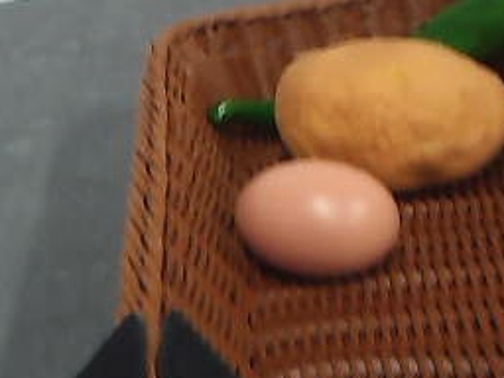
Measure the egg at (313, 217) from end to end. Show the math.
Physical size ≈ 5.8 cm
Edges: (235, 217), (398, 217)
Apparent size = 398 − 235 = 163 px
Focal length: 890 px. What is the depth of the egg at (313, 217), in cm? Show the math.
Distance from the camera = focal length × physical size / apparent size = 890 × 5.8 / 163 = 31.7 cm
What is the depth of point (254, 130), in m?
0.431
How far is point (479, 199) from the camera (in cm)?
36.1
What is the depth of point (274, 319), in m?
0.318
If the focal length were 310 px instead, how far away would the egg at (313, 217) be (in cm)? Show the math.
Distance from the camera = focal length × physical size / apparent size = 310 × 5.8 / 163 = 11.0 cm
